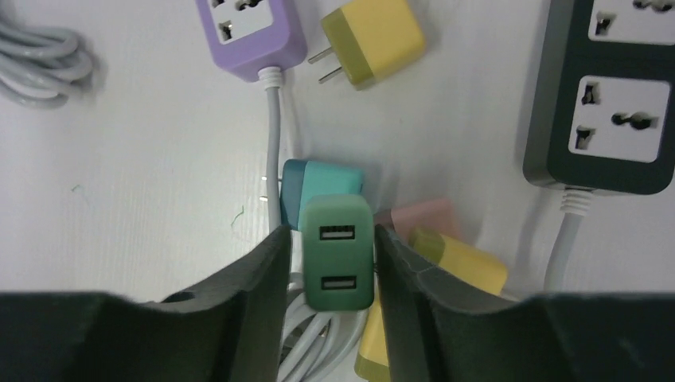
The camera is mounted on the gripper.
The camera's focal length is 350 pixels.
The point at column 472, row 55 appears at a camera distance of 7.6 in.
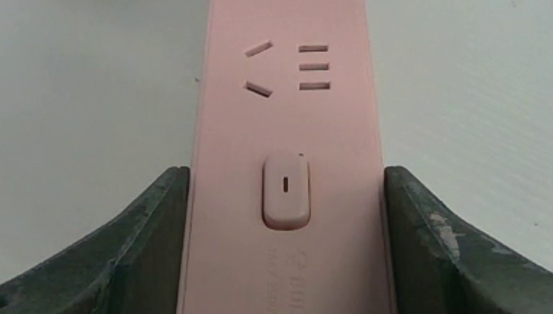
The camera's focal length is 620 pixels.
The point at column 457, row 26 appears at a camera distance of 11.6 in.
